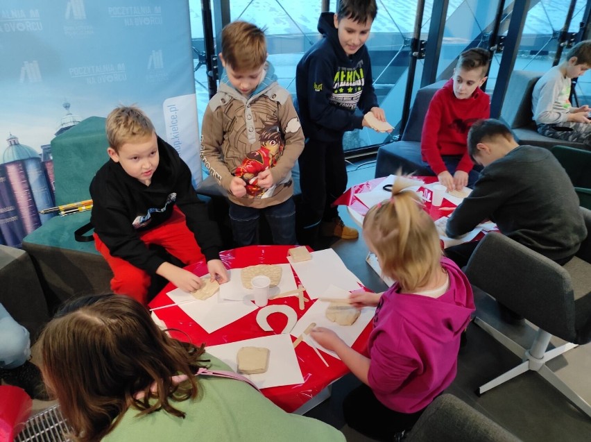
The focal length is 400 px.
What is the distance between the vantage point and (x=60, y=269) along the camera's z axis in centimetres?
236

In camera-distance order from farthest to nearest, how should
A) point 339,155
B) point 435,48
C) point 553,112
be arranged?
point 435,48 → point 553,112 → point 339,155

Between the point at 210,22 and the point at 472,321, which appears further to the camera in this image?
the point at 210,22

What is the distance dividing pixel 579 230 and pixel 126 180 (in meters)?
2.15

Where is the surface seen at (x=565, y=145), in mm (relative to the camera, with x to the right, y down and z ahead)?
(2602, -728, 3896)

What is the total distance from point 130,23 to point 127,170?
1.42 m

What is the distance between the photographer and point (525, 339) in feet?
7.59

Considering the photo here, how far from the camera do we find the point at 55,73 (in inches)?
95.7

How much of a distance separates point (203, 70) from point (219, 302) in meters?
2.62

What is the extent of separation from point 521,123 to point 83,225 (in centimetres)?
427

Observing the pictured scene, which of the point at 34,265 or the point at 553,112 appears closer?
the point at 34,265

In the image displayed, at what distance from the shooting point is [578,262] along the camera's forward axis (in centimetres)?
208

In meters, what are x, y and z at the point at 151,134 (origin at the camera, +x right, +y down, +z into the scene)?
(-0.61, -0.37, 1.73)

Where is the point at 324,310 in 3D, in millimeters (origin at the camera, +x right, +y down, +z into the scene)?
(108, 336, 1519)

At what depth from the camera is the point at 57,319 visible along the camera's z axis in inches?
35.3

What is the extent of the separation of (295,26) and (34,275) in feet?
10.6

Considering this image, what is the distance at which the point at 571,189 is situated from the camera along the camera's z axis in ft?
6.33

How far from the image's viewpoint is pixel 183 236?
2197 mm

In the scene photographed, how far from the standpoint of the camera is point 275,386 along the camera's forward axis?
1232 mm

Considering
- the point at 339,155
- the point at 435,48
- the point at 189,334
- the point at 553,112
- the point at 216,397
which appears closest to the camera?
the point at 216,397

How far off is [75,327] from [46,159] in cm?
213

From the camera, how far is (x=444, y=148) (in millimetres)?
3062

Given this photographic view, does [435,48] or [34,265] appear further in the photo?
[435,48]
